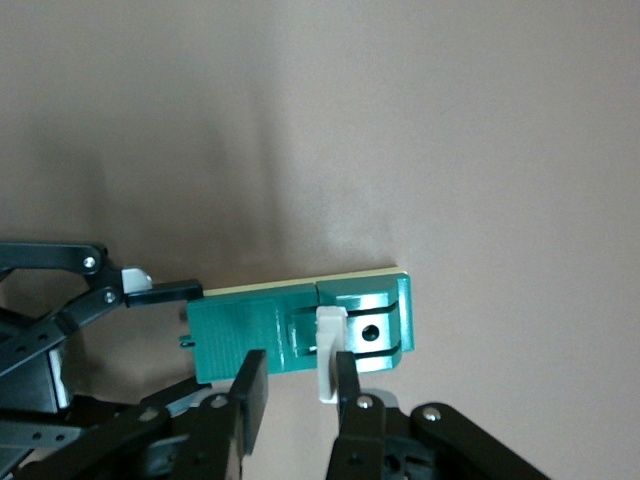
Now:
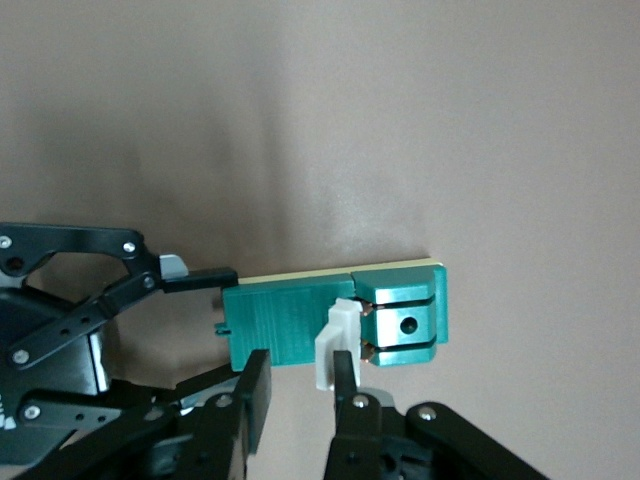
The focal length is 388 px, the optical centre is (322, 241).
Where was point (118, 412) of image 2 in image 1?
[78, 430]
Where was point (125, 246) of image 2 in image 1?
[85, 261]
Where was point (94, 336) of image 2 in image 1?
[53, 352]
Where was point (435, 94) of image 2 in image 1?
[398, 105]
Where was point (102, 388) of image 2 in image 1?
[62, 405]
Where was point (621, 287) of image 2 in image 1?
[586, 292]
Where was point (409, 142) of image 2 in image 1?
[374, 153]
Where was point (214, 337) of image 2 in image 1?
[179, 350]
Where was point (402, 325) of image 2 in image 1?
[364, 333]
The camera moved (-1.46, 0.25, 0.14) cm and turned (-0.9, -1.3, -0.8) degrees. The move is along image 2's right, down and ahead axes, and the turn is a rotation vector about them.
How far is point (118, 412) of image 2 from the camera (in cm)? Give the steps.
In image 1: (78, 430)
Lens distortion: small
Without the rotation = (78, 430) rotated by (0.9, 1.3, 0.8) degrees = (89, 417)
Parallax in x = 89 - 118 = -29 px
Pixels from centre = 89 - 322 = -233 px
Depth = (focal length · move right - pixels from centre · move ahead) / parallax = (388 · (-1.46) - (-233) · 0.14) / (-29) = (-566.48 - (-32.62)) / (-29) = -533.86 / (-29) = 18.4 cm
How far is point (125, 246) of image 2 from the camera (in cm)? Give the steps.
In image 1: (85, 261)
Lens distortion: small
Without the rotation = (85, 261) rotated by (0.9, 1.3, 0.8) degrees = (97, 251)
Parallax in x = 97 - 125 = -28 px
Pixels from centre = 97 - 322 = -225 px
Depth = (focal length · move right - pixels from centre · move ahead) / parallax = (388 · (-1.46) - (-225) · 0.14) / (-28) = (-566.48 - (-31.5)) / (-28) = -534.98 / (-28) = 19.1 cm
